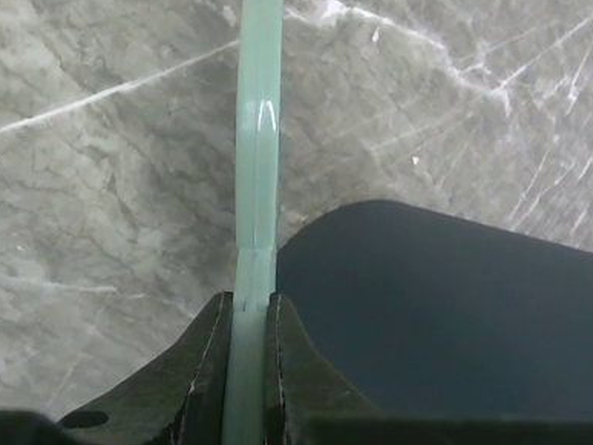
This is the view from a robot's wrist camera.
**point (457, 350) or point (293, 232) nearer to camera
Reply in plain English.**
Point (457, 350) sits closer.

**Find the real distance, not the image one, between point (386, 13) and point (328, 229). [centimetres] Reply in plain English.**
Close to 11.6 centimetres.

**Where along the depth axis is point (43, 373), counting from the camera, in centimetres? Reply in plain English.**
I'd say 26.7 centimetres.

**How much extra depth does point (386, 13) have over point (94, 201), in centimetres? Reply in plain English.**
My estimate is 5.6 centimetres.

**Does point (403, 215) lie beyond 60 centimetres of the camera? Return a boolean.**
false

**depth of point (328, 229)
[centimetres] Reply in plain English.**
Its depth is about 31.3 centimetres.

